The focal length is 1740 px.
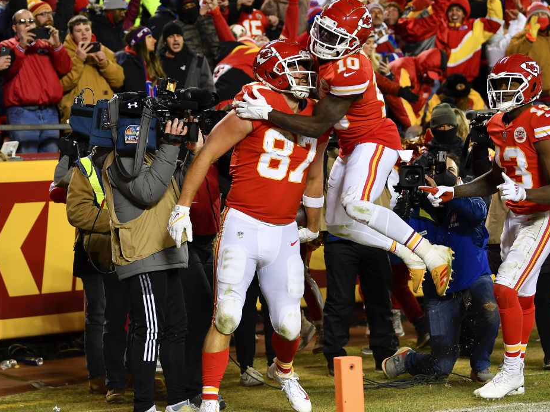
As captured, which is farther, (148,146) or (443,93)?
(443,93)

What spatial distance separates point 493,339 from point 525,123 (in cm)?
209

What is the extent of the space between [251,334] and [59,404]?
65.3 inches

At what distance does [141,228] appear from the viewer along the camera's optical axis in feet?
33.4

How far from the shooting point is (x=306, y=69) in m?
10.4

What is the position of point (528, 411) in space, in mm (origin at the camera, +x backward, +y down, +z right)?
(-10549, 1248, 1536)

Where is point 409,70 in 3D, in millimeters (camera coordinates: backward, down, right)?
(-21514, -1673, 1658)

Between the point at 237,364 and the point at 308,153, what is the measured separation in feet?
11.5

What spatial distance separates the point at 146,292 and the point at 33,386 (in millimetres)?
3602

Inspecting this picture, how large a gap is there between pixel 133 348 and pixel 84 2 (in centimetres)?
1075

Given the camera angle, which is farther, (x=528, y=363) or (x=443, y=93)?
(x=443, y=93)

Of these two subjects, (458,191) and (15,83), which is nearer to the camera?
(458,191)

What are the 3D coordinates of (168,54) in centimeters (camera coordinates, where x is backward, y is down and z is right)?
(-1789, -156, -110)

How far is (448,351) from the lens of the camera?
12219 millimetres

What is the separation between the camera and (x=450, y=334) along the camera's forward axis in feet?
40.3

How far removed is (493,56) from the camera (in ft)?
75.1

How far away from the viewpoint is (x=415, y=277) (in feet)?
36.1

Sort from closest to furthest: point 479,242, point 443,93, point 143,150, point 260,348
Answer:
point 143,150
point 479,242
point 260,348
point 443,93

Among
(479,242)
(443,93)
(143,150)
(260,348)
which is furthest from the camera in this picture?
(443,93)

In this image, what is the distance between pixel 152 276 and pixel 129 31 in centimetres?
938

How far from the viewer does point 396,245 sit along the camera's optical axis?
11185mm

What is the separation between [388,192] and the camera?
1379 cm

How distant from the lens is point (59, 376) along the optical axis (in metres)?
14.2
